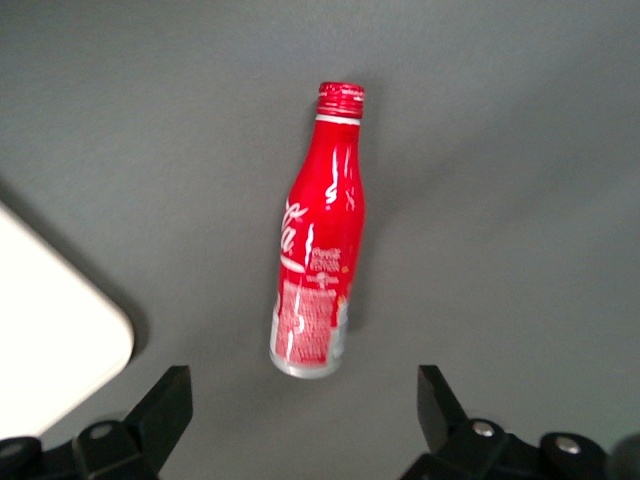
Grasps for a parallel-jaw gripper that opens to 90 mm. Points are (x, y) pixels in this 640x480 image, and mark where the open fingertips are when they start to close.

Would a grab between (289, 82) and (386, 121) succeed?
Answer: No

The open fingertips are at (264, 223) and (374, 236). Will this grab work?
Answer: Yes

